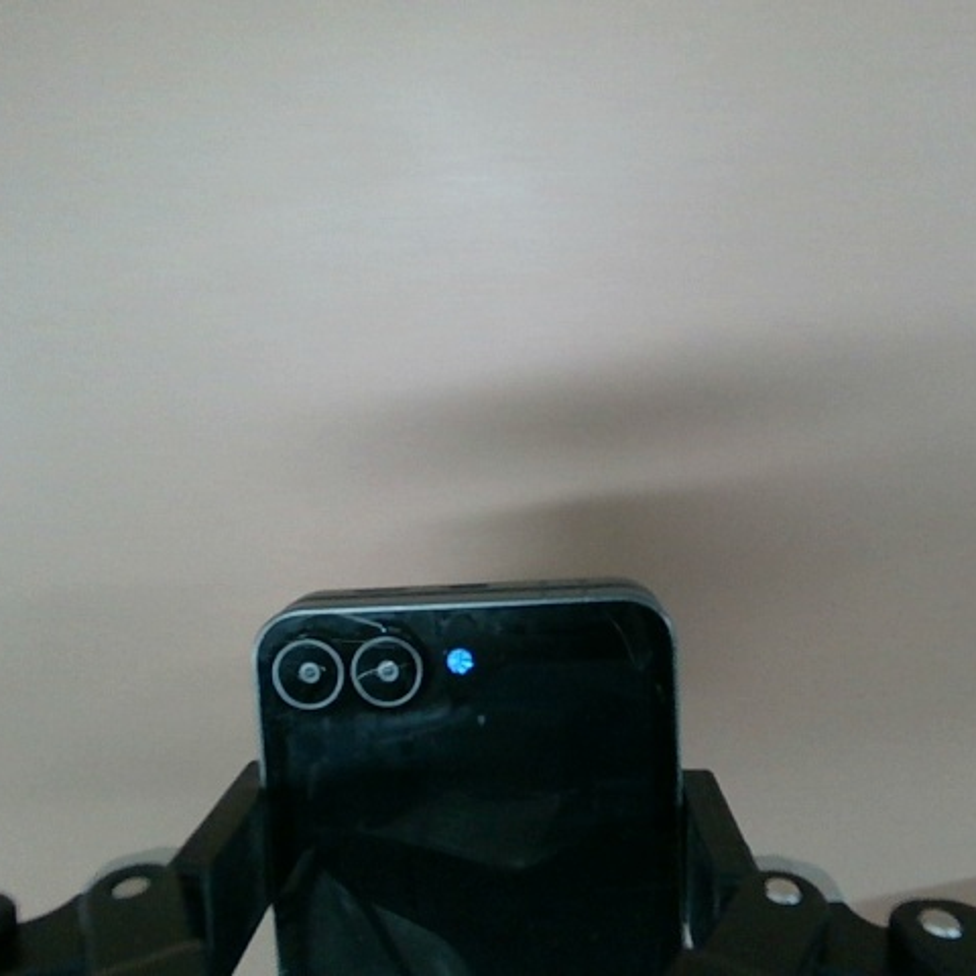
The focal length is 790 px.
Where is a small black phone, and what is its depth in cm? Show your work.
Pixel: (472, 777)
Opposite edges: (268, 791), (680, 775)
Apparent size = sqrt((680 - 268)**2 + (791 - 775)**2) = 412 px
True size ~ 7.1 cm
Depth = focal length * true size / apparent size = 790 * 7.1 / 412 = 13.6 cm
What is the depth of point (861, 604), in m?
0.31
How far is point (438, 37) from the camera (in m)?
0.26
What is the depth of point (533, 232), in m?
0.28
